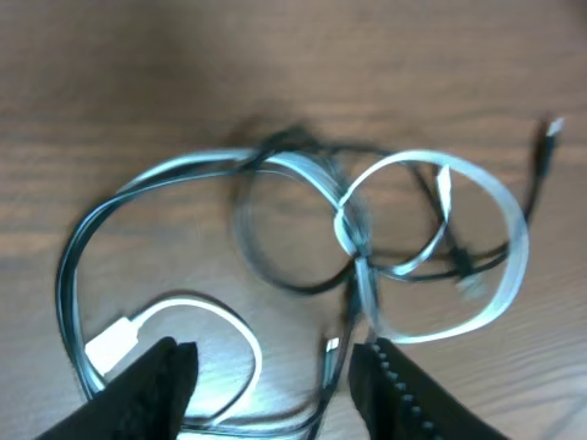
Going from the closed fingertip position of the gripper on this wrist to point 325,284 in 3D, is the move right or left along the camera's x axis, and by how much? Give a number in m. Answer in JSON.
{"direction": "right", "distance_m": 0.026}

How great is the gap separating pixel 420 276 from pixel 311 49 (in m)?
0.172

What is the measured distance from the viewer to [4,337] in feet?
0.657

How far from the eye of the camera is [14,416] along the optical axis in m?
0.200

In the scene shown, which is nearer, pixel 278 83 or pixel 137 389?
pixel 137 389

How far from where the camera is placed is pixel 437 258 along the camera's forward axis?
0.288 metres

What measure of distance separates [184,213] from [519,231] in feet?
0.825

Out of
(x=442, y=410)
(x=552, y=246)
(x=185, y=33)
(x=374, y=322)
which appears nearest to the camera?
(x=442, y=410)

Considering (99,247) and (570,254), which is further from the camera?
(570,254)

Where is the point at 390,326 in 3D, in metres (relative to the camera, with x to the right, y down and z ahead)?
(0.066, 0.073, 0.273)

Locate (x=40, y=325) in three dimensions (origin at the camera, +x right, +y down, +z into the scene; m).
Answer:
(-0.136, 0.057, 0.206)

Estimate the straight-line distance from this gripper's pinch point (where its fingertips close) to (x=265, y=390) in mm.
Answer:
166

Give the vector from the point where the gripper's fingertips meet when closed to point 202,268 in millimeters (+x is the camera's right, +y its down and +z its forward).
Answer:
(-49, -5, 140)

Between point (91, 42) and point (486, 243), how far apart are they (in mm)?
296

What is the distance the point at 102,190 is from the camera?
219 millimetres

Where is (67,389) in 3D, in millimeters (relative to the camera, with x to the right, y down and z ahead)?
(-123, 92, 209)

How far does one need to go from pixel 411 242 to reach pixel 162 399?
0.751ft

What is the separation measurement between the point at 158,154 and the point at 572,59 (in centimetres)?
34.4

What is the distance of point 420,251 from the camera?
0.283 metres

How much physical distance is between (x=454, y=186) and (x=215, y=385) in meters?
0.214

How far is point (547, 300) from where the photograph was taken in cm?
31.9

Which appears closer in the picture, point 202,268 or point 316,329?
point 202,268

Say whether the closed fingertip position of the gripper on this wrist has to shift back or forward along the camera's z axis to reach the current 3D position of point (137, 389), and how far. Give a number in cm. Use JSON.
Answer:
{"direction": "back", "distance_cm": 2.7}

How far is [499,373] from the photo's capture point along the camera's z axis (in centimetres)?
30.1

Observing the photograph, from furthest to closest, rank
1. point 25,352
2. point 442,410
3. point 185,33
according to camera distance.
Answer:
point 185,33
point 25,352
point 442,410

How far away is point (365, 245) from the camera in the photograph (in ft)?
0.883

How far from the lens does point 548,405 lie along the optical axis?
315 millimetres
